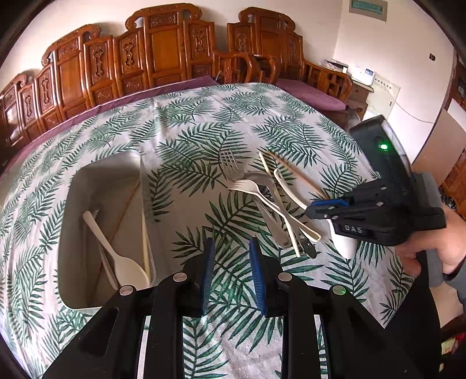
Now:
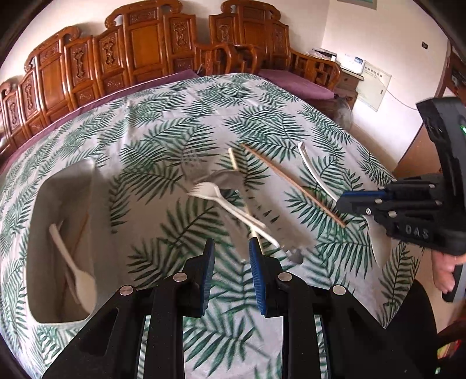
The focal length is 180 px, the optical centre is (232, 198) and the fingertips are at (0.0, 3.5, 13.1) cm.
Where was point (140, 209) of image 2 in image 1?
[183, 201]
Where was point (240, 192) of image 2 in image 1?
[273, 190]
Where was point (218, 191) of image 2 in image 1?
[257, 187]
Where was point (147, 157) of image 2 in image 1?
[184, 155]
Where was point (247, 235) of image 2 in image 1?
[282, 226]
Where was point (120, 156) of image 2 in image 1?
[156, 153]
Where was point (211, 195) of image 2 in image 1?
[251, 190]
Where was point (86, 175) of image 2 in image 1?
[128, 167]
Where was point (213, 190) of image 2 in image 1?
[252, 186]
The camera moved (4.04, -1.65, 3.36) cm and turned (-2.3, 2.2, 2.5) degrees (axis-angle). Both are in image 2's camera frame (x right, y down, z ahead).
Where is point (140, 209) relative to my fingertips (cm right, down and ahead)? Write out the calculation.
Match in image 1: (183, 201)
Lens distortion: too large to triangulate
Estimated depth ≈ 20.7 cm
Right of the camera ≈ -11.8 cm
Down from the camera ≈ 1.4 cm
Offset = (right, down, depth) - fingertips = (-11.8, 1.4, 20.7) - (0.0, 3.5, 13.1) = (-11.8, -2.1, 7.6) cm
Between the fingers? no
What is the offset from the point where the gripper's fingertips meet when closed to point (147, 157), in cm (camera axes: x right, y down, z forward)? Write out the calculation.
Match in image 1: (184, 155)
Lens distortion: too large to triangulate
Estimated depth ≈ 26.6 cm
Right of the camera ≈ -14.1 cm
Down from the camera ≈ -6.7 cm
Offset = (right, down, depth) - fingertips = (-14.1, -6.7, 26.6) - (0.0, 3.5, 13.1) = (-14.1, -10.2, 13.5) cm
Between the fingers? no
